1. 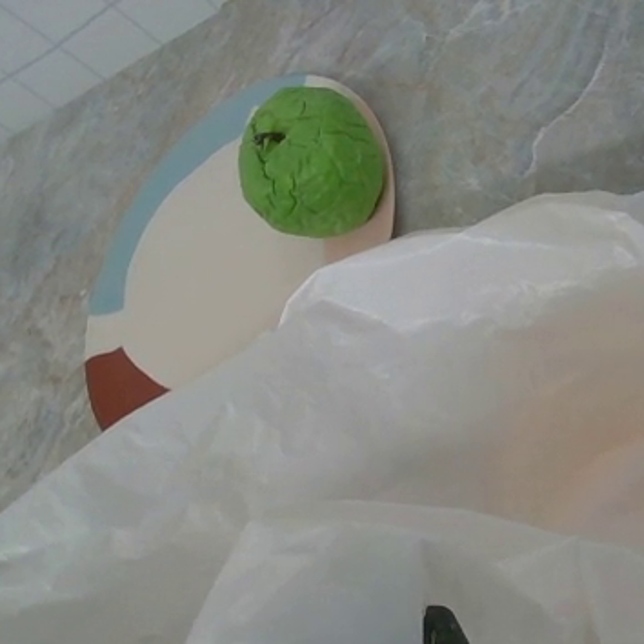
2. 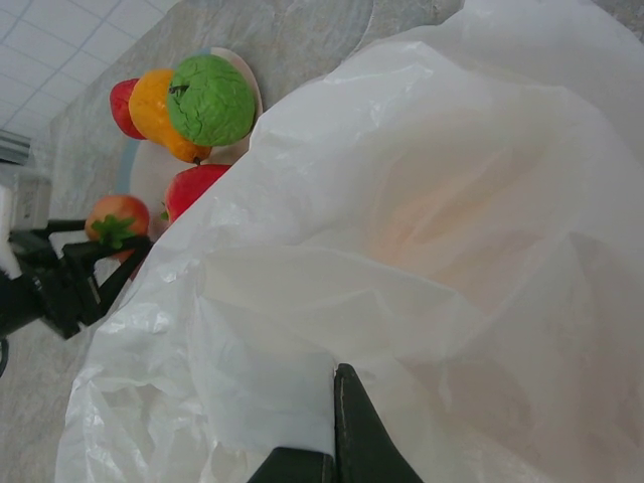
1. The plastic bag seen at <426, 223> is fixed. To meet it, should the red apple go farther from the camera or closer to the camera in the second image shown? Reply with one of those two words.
closer
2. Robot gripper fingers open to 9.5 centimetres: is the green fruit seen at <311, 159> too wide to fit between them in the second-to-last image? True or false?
false
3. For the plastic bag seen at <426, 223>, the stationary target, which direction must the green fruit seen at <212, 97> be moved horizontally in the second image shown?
right
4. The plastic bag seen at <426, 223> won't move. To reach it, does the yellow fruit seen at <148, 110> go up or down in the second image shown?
down
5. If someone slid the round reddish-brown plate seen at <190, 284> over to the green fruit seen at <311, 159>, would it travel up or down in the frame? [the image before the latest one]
up
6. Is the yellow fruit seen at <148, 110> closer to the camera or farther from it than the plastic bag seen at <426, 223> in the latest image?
farther
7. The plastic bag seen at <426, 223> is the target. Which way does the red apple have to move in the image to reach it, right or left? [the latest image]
right
